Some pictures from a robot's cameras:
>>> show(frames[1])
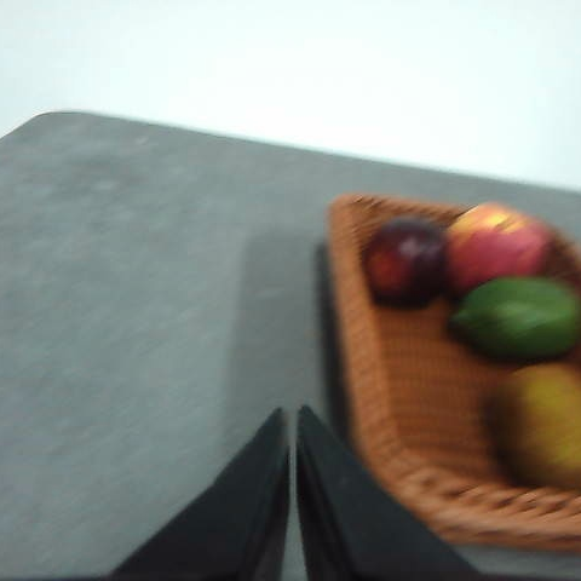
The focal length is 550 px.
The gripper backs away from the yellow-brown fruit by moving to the left.
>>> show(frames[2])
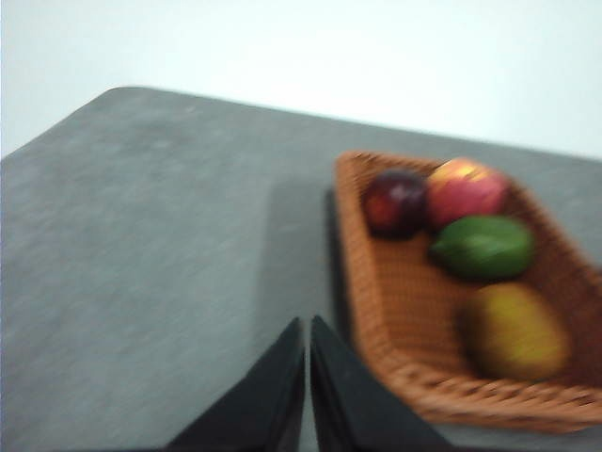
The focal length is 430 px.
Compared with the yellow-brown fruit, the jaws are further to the left in the image.
